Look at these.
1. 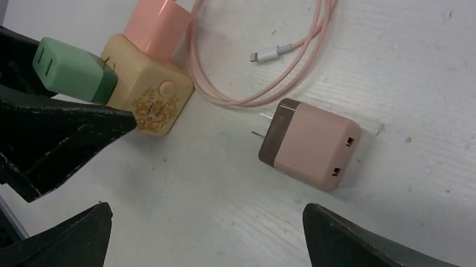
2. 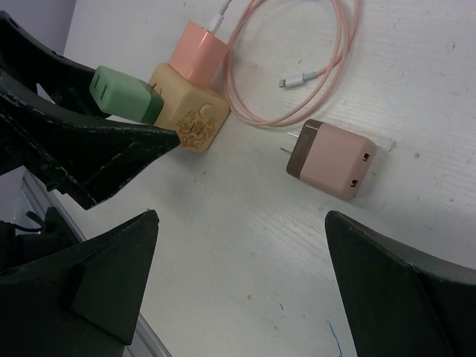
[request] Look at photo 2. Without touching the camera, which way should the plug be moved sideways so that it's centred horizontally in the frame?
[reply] left
